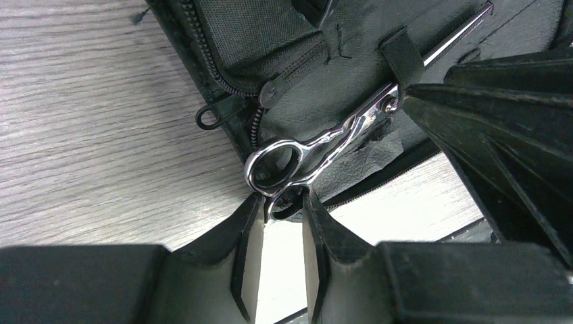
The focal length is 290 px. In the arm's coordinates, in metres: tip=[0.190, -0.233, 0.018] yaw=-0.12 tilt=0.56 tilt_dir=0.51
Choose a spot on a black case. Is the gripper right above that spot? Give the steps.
Black case: pixel (285, 63)
Going straight down, the gripper lands at: (280, 198)
Gap right in the image ~ 0.000 m
Gap up in the image ~ 0.067 m
Image right, in the arm's axes = (cos(yaw), sin(yaw)) = (cos(-0.12), sin(-0.12)) = (0.993, -0.120)
Image up, in the arm's axes = (-sin(yaw), cos(yaw)) = (0.120, 0.993)
Move = gap right * image right + gap up * image up = 0.000 * (0.993, -0.120) + 0.067 * (0.120, 0.993) = (0.008, 0.067) m
New position = tip + move = (0.190, -0.233) + (0.008, 0.067) = (0.198, -0.166) m
Distance to move = sqrt(0.008**2 + 0.067**2) = 0.067 m
Lined up (within 0.02 m)? 0.067 >= 0.02, so no
